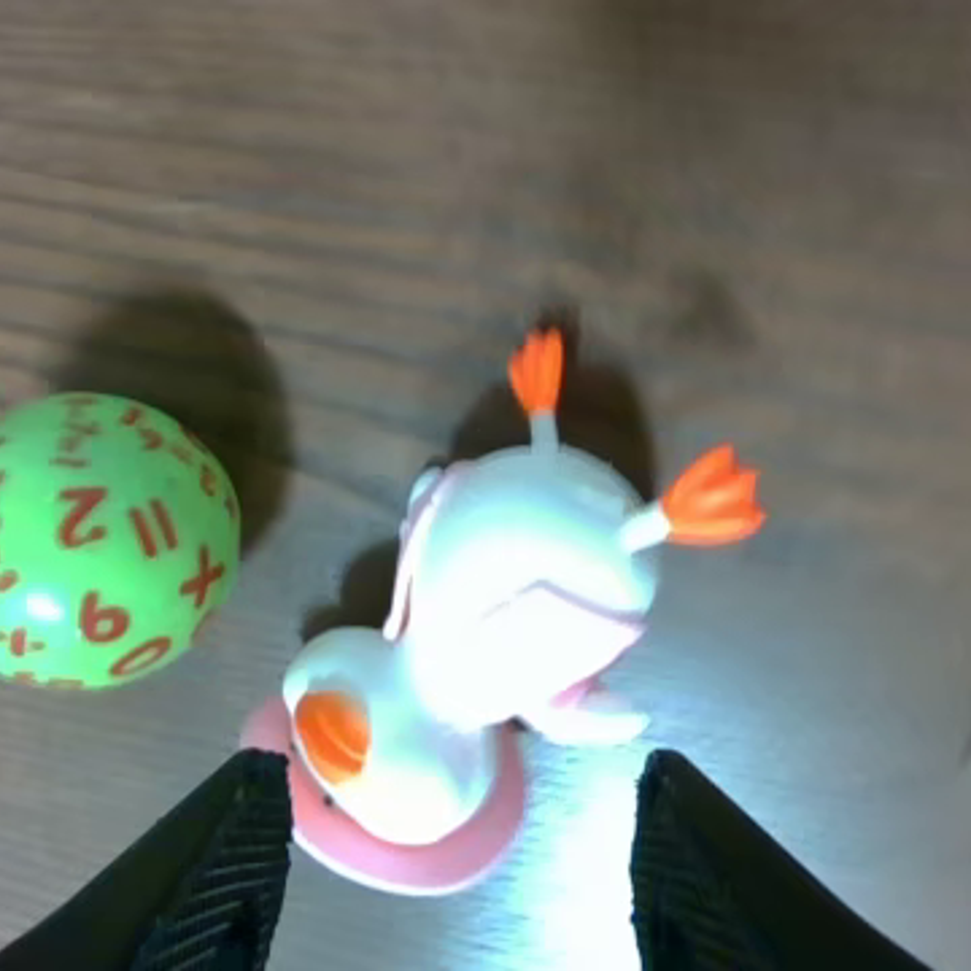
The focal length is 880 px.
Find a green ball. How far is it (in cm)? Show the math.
Position in the image: (79, 540)
Edges: (80, 395), (80, 686)
Apparent size = 686 - 395 = 291 px
True size ≈ 6.1 cm
Distance = focal length * true size / apparent size = 880 * 6.1 / 291 = 18.4 cm
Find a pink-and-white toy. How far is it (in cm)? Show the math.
Position in the image: (535, 535)
Edges: (343, 873), (619, 477)
Apparent size = sqrt((619 - 343)^2 + (873 - 477)^2) = 483 px
True size ≈ 10.2 cm
Distance = focal length * true size / apparent size = 880 * 10.2 / 483 = 18.6 cm
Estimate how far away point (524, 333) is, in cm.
21.1
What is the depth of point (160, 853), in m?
0.07
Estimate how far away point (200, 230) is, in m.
0.22
